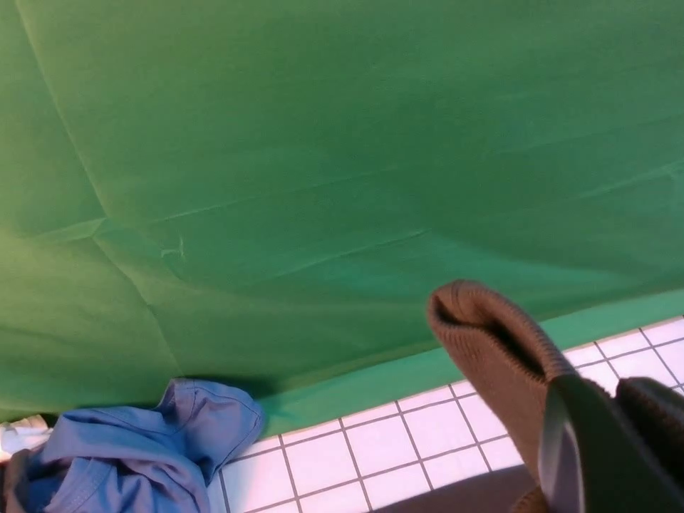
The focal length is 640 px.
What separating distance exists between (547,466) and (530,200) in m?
0.32

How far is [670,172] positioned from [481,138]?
0.16 m

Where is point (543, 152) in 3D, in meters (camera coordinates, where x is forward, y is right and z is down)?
(0.383, 0.120, -0.062)

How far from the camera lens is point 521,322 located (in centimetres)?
12.4

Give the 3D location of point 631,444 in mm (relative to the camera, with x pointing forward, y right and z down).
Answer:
(91, 41, 27)

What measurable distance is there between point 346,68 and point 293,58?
0.089 ft

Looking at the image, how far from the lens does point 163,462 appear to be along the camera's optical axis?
41.6 cm

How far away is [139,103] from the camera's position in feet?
0.95

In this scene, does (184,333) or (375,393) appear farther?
(375,393)

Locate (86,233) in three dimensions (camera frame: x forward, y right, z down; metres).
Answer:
(0.334, -0.131, -0.012)

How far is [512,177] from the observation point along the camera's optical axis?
15.42 inches

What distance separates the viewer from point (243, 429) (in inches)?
17.93

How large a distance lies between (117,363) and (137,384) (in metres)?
0.03

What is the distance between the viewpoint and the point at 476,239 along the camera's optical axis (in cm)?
42.6

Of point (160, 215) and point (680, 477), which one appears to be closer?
point (680, 477)

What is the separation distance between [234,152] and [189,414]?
212 mm

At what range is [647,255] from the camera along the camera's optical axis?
49.8 cm

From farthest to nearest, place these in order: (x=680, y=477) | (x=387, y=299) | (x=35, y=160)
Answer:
(x=387, y=299)
(x=35, y=160)
(x=680, y=477)

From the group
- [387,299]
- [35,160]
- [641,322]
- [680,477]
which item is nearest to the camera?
[680,477]

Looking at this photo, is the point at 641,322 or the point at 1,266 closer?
the point at 1,266

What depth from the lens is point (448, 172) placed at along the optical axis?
374 mm

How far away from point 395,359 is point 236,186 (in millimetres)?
230

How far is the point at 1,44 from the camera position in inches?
10.16
